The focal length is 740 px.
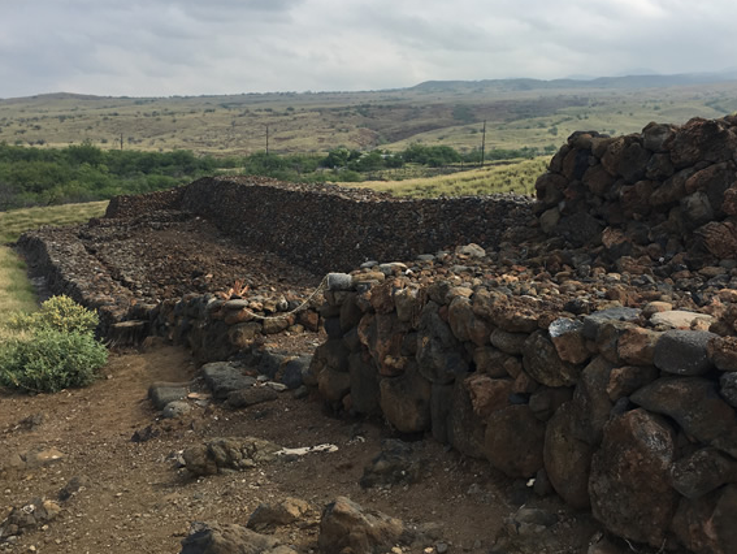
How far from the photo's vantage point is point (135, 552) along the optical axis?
543 cm

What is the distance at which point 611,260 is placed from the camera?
930cm

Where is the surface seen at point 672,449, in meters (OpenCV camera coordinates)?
(1.72, 0.97, 4.19)

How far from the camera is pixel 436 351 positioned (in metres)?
6.42

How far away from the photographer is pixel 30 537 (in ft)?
19.2

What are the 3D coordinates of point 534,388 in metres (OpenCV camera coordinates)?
(1.23, 0.82, 5.49)

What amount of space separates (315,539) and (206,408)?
11.7ft

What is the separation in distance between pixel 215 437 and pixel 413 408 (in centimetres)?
218

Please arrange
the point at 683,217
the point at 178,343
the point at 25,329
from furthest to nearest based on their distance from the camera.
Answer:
the point at 25,329 > the point at 178,343 > the point at 683,217

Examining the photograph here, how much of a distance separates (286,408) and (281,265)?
37.3 ft

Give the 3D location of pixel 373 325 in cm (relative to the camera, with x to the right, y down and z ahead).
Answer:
(5, 48, 741)

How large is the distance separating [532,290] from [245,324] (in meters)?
4.92

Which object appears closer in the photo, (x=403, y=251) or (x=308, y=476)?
(x=308, y=476)

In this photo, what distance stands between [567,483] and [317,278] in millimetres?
13210

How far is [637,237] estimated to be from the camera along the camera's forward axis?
936 centimetres

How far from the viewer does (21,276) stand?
24717 millimetres

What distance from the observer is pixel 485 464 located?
5.86 meters

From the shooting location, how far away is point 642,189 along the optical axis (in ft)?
31.6

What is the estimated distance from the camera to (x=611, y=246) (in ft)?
30.9

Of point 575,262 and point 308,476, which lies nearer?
point 308,476

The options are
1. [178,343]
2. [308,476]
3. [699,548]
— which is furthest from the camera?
[178,343]

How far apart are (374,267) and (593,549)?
5.08 m

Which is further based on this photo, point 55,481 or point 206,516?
point 55,481
